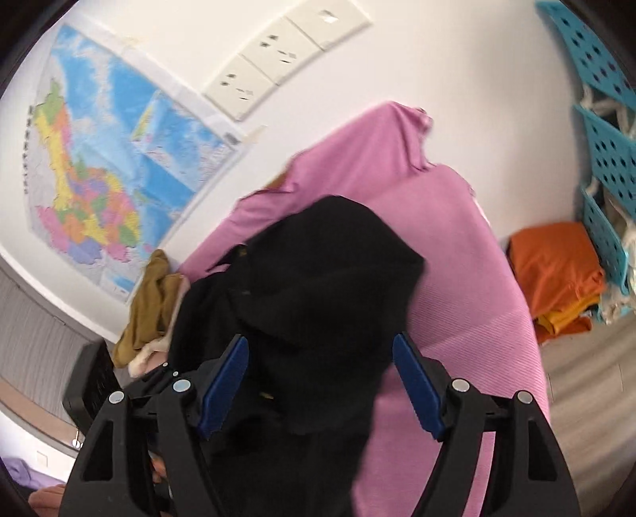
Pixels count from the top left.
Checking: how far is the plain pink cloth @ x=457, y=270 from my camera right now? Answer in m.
0.170 m.

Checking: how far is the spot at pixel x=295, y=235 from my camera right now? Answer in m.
0.299 m.

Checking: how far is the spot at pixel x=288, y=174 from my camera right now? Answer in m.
0.374 m.

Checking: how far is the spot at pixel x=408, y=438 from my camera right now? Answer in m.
0.129 m.

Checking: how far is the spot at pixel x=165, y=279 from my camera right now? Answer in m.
0.500 m.

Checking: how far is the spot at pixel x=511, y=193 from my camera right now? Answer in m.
0.373 m.

